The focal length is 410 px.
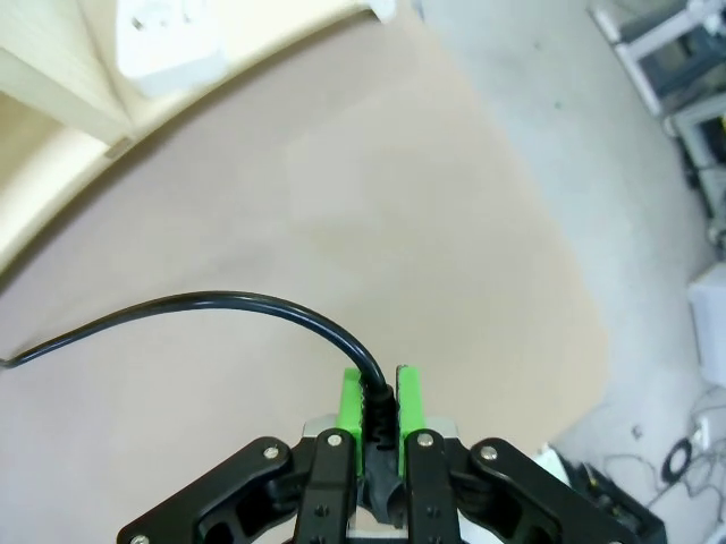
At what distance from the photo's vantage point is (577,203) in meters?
1.266

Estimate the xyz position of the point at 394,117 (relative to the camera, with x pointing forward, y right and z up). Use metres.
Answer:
(0.311, 0.025, 0.133)

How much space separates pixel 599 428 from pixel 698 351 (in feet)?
1.998

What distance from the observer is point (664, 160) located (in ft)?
4.240

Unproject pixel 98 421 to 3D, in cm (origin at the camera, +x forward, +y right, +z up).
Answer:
(30.2, -24.0, -12.5)

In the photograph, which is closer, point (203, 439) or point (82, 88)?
point (82, 88)

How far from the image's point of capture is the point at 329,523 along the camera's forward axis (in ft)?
0.243

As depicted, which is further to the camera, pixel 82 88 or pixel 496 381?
pixel 496 381

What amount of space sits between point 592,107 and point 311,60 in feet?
4.564

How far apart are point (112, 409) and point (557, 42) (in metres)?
1.678

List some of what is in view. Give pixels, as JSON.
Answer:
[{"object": "cable", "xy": [228, 303]}]

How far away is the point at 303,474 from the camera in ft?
0.314

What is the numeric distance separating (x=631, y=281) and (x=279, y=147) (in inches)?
56.88

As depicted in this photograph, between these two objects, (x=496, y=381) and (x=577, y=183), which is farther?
(x=577, y=183)

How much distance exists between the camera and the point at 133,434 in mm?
306

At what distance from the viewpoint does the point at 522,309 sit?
0.333 metres

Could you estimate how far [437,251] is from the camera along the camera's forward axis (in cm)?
32.2

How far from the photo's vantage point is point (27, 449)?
29.4 centimetres
